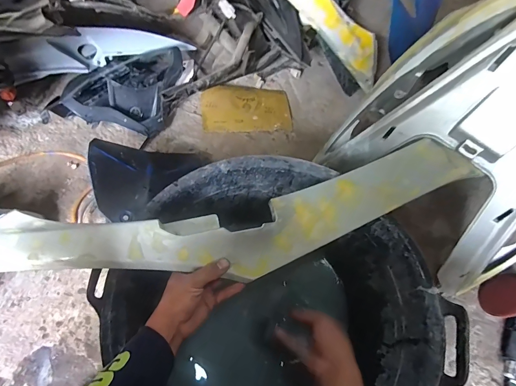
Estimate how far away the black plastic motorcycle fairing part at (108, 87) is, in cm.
77.8
